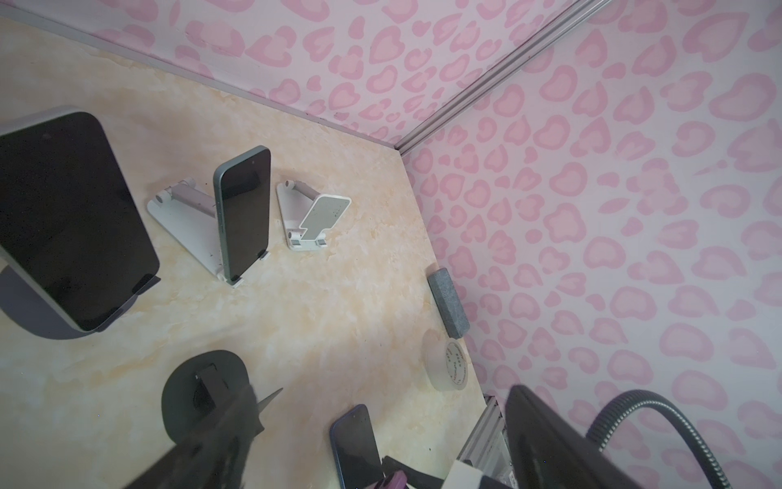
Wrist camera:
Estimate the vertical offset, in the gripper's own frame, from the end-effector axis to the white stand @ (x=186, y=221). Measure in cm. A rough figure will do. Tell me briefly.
It's 4 cm down.
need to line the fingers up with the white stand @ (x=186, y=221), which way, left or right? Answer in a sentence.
Horizontally, the white stand @ (x=186, y=221) is offset from the gripper to the left.
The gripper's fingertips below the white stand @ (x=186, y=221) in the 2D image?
Yes.
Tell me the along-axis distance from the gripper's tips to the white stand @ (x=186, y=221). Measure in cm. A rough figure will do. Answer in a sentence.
Along the tool axis, the white stand @ (x=186, y=221) sits beyond the tool tip by 24 cm.
